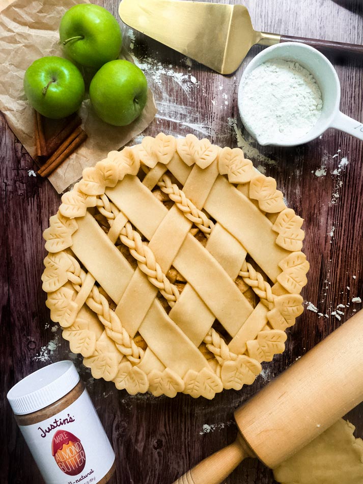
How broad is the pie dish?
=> Approx. 10.0 in.
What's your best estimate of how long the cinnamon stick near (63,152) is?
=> Approx. 2.6 in.
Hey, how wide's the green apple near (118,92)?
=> Approx. 2.6 in.
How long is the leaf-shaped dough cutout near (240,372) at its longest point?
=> Approx. 1.6 in.
